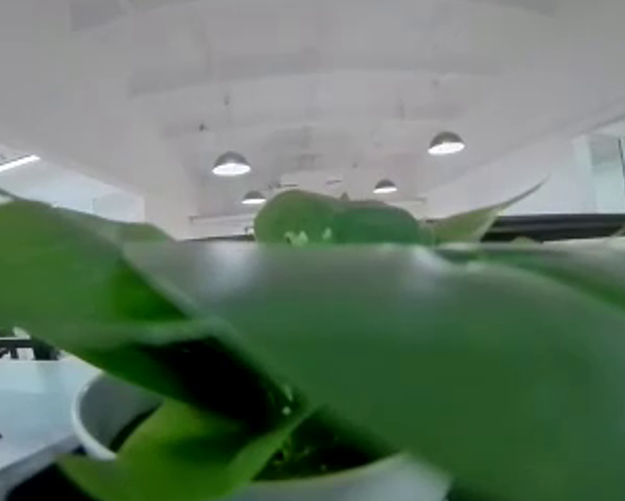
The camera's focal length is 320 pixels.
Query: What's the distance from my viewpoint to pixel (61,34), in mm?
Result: roughly 2379 millimeters
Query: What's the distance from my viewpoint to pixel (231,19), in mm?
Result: roughly 3076 millimeters
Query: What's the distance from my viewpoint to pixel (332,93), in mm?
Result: roughly 4764 millimeters
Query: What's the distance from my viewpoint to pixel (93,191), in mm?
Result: roughly 4879 millimeters
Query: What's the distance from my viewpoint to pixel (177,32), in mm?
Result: roughly 3073 millimeters
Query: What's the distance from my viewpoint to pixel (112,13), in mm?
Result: roughly 2511 millimeters
